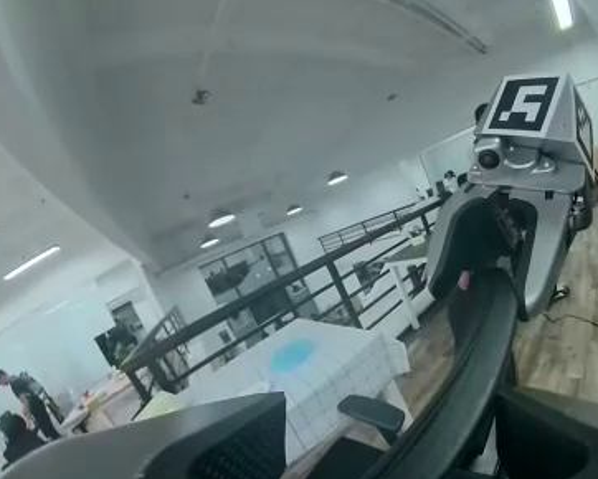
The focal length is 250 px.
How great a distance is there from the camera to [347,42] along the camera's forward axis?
9.396 ft

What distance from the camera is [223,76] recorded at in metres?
2.887

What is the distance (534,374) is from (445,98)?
5283 millimetres

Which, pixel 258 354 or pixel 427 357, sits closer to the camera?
pixel 258 354

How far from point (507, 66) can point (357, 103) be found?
2.879 meters

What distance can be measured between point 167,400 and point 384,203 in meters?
6.024

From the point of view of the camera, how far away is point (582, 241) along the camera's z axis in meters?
1.646

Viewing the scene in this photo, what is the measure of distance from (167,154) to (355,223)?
14.474ft

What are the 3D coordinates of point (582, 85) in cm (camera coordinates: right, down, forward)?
(431.8, -281.9, 204.7)

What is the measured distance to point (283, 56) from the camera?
9.470 feet

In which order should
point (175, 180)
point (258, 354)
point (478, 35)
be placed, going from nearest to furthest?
point (258, 354) → point (478, 35) → point (175, 180)

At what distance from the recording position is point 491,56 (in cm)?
309.6

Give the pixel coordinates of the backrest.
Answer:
[469,349]

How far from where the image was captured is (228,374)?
1.188 meters

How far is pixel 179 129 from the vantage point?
3472mm

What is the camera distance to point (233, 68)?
9.243 feet

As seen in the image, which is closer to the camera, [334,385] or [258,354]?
[334,385]

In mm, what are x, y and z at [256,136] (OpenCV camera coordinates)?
(-773, -1761, 4337)
